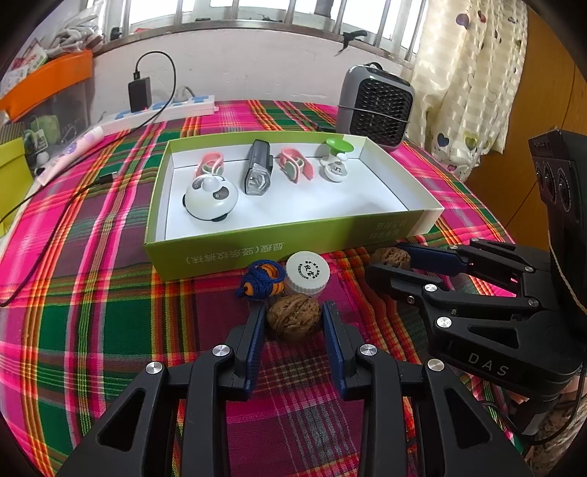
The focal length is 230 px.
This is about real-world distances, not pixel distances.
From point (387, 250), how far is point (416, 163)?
289mm

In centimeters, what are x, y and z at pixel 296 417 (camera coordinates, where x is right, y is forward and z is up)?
(0.1, 9.2, -8.5)

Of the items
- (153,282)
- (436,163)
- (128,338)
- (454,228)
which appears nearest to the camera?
(128,338)

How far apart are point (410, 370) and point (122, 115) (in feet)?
1.720

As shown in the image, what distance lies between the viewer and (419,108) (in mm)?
548

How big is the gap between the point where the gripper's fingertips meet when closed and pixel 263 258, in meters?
0.036

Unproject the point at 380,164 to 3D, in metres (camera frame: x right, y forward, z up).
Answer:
(0.106, 0.247, 0.103)

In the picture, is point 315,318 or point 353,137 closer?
point 315,318

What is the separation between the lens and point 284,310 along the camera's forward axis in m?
0.110

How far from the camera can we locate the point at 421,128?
598 mm

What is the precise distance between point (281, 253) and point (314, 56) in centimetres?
59.3

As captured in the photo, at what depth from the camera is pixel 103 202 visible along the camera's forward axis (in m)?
0.165

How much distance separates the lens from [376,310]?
5.50 inches

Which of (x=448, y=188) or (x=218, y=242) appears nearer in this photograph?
(x=218, y=242)

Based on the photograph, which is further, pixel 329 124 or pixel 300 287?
pixel 329 124

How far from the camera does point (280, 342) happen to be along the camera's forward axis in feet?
0.381

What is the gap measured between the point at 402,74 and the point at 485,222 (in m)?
0.577

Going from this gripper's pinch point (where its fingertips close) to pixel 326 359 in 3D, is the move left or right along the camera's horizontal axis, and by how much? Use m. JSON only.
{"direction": "right", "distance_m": 0.019}

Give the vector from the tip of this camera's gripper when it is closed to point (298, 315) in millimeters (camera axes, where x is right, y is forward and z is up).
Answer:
(3, -23, 3)

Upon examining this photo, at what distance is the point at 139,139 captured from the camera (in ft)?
0.849

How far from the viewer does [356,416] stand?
0.308ft

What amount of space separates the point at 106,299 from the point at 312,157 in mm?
254

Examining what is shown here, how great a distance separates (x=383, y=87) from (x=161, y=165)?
292 millimetres

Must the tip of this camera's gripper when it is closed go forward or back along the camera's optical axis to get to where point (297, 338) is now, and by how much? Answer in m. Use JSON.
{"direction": "back", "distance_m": 0.023}

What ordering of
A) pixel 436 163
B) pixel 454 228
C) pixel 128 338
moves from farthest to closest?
1. pixel 436 163
2. pixel 454 228
3. pixel 128 338

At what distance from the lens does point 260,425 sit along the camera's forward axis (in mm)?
86

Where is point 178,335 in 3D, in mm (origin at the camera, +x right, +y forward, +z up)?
(-65, 109, -48)
